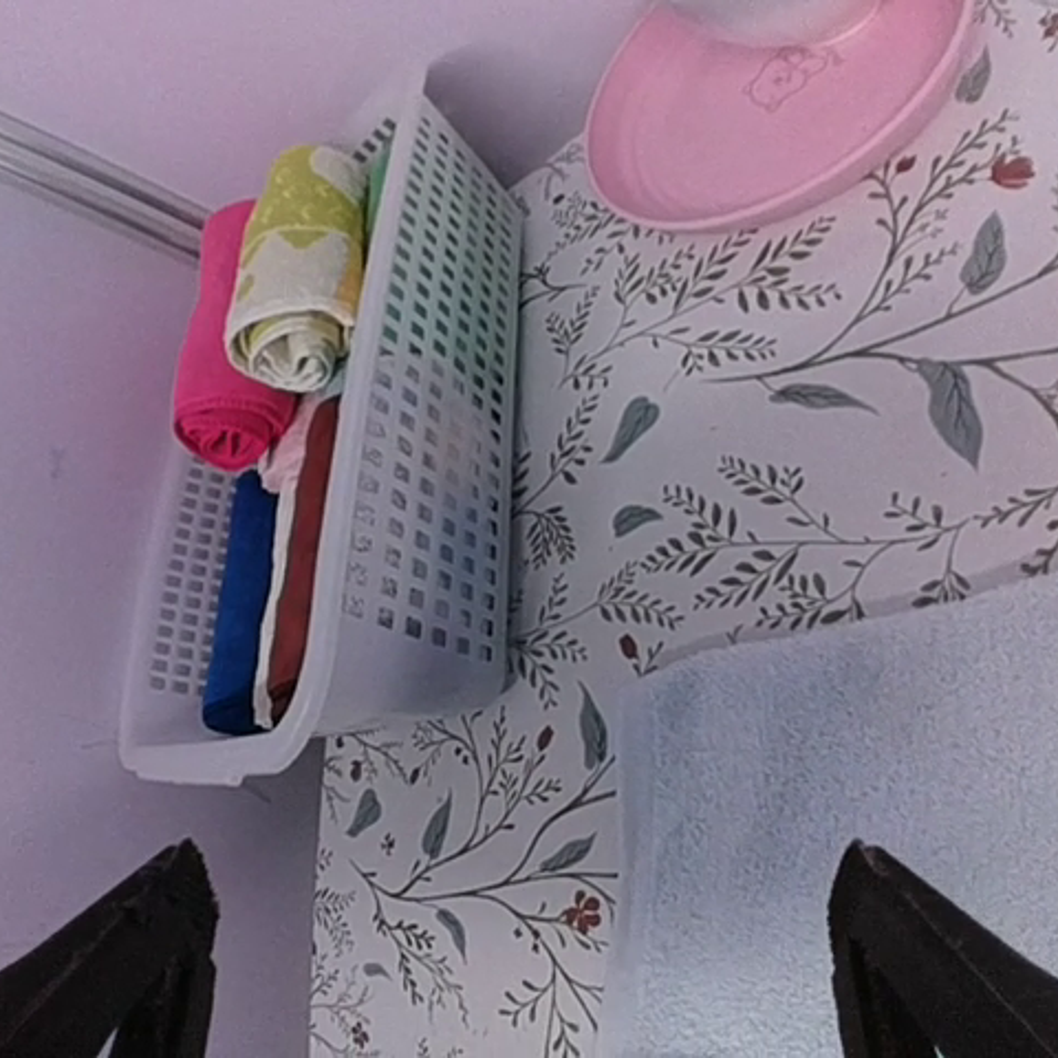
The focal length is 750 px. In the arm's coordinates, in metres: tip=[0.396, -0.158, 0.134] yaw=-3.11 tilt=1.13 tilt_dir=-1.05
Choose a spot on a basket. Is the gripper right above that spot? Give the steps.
Basket: at (411, 563)
Spot straight below the gripper: (864, 864)
Offset right in the picture ≈ -0.117 m
Offset up in the picture ≈ 0.107 m
Picture right, in the arm's axes = (cos(yaw), sin(yaw)) = (cos(-3.11), sin(-3.11)) = (-1.000, -0.032)
Picture up, in the arm's axes = (-sin(yaw), cos(yaw)) = (0.032, -1.000)
Move = offset right × picture right + offset up × picture up = -0.117 × (-1.000, -0.032) + 0.107 × (0.032, -1.000) = (0.120, -0.103) m
Goal = tip + move = (0.396, -0.158) + (0.120, -0.103) = (0.516, -0.261) m
Length of the move = √(0.120² + (-0.103)²) = 0.158 m
Lined up (within 0.02 m)? 0.158 ≥ 0.02, so no
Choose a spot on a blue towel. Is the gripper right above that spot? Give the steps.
Blue towel: at (245, 589)
Spot straight below the gripper: (864, 864)
Offset right in the picture ≈ -0.278 m
Offset up in the picture ≈ 0.144 m
Picture right, in the arm's axes = (cos(yaw), sin(yaw)) = (cos(-3.11), sin(-3.11)) = (-1.000, -0.032)
Picture up, in the arm's axes = (-sin(yaw), cos(yaw)) = (0.032, -1.000)
Move = offset right × picture right + offset up × picture up = -0.278 × (-1.000, -0.032) + 0.144 × (0.032, -1.000) = (0.283, -0.135) m
Goal = tip + move = (0.396, -0.158) + (0.283, -0.135) = (0.679, -0.293) m
Length of the move = √(0.283² + (-0.135)²) = 0.314 m
Lined up (within 0.02 m)? 0.314 ≥ 0.02, so no
